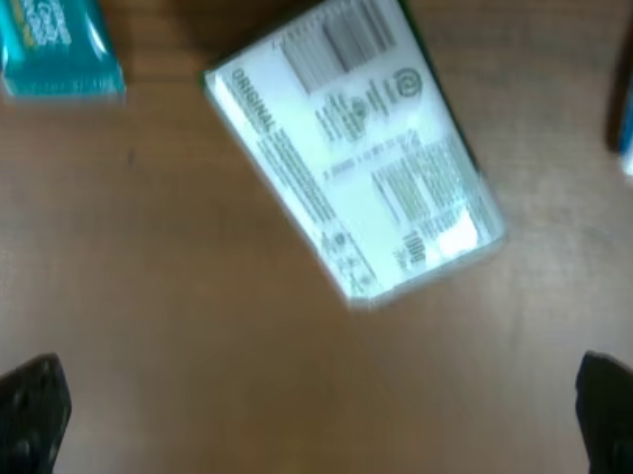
To start with the rightmost of the two items in the image, which should the arm pick up, the toothpaste tube at pixel column 50, row 31 or the packet at pixel column 326, row 94?
=> the packet
Which side edge of the image does the toothpaste tube at pixel column 50, row 31 manage to be nearer to than the packet at pixel column 326, row 94, right or left?
=> left
